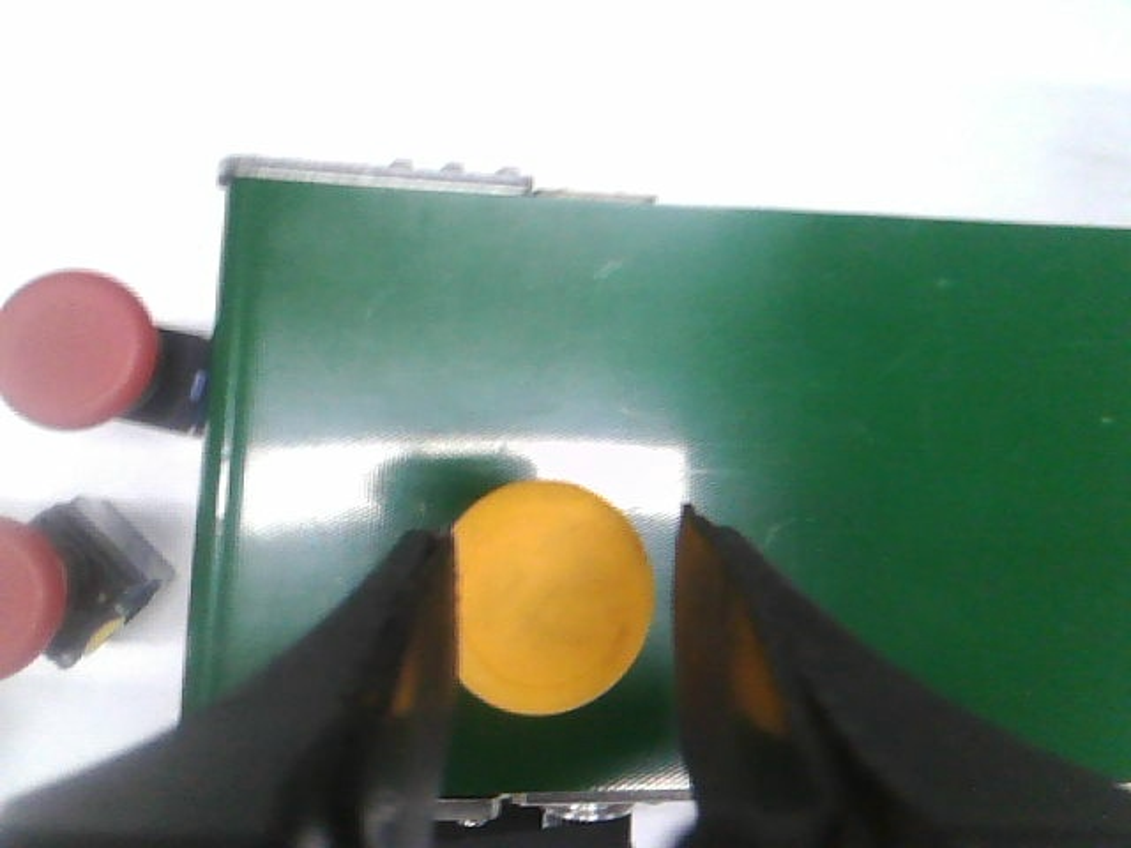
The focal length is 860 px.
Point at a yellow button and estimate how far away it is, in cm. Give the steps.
Position in the image: (555, 573)
Edges: (551, 482), (560, 713)
Size in the image = √((560 − 551)² + (713 − 482)²) = 231 px
Physical size ≈ 3.8 cm
Depth = focal length × physical size / size in the image = 860 × 3.8 / 231 = 14.1 cm
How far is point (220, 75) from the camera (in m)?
0.29
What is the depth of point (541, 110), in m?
0.30
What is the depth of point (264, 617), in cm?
21.0
